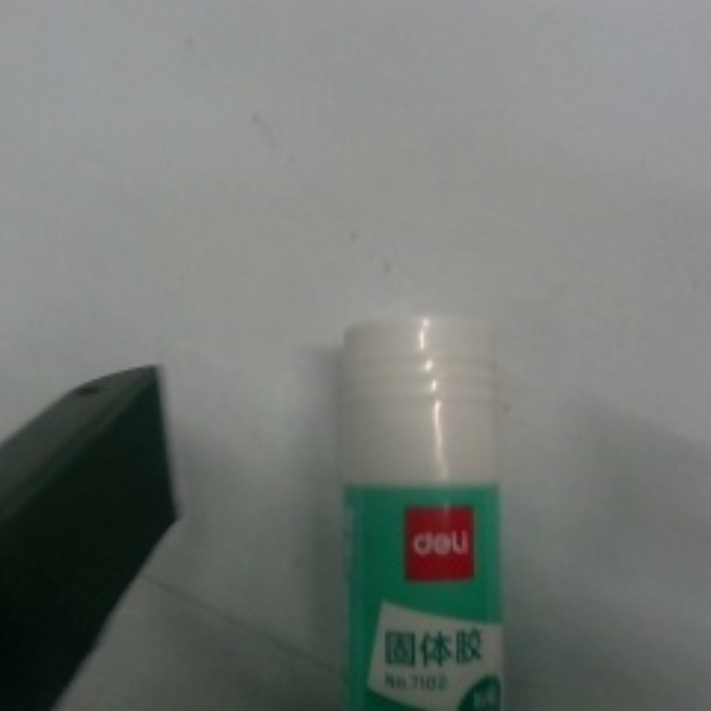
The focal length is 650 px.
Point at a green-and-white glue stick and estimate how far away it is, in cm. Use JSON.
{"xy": [422, 407], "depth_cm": 9.6}
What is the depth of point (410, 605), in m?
0.090
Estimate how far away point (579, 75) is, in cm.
13.4
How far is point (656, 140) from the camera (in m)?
0.132
